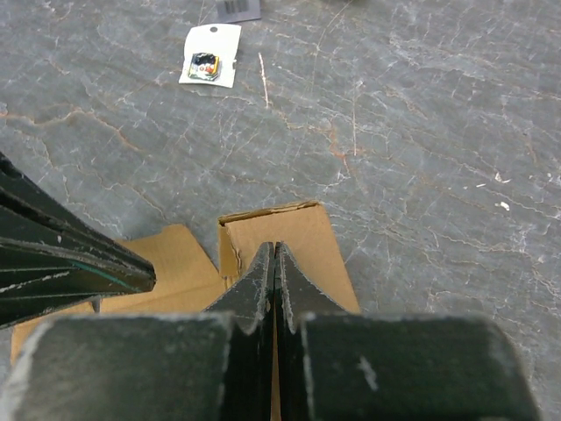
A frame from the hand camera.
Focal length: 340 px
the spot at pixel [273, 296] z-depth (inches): 3.8
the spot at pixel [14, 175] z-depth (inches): 5.6
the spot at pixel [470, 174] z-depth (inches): 10.9
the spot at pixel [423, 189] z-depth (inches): 10.7
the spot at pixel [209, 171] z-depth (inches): 11.1
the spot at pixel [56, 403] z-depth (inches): 1.1
